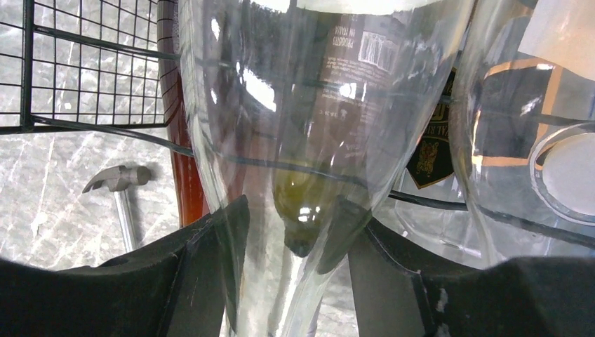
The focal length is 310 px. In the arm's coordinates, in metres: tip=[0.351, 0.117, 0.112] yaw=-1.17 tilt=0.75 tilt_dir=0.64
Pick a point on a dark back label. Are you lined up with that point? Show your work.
Dark back label: pixel (430, 170)
Going straight down, the gripper lands at: (324, 172)
Gap right in the picture ~ 0.070 m
Gap up in the picture ~ 0.014 m
Picture right, in the arm's axes = (cos(yaw), sin(yaw)) = (cos(-1.17), sin(-1.17)) = (0.390, -0.921)
Picture up, in the arm's axes = (-sin(yaw), cos(yaw)) = (0.921, 0.390)
Move = gap right * picture right + gap up * picture up = 0.070 * (0.390, -0.921) + 0.014 * (0.921, 0.390) = (0.040, -0.059) m
New position = tip + move = (0.351, 0.117) + (0.040, -0.059) = (0.391, 0.058) m
Length of the move = sqrt(0.040**2 + (-0.059)**2) = 0.071 m
Lined up (within 0.02 m)? 0.071 >= 0.02, so no
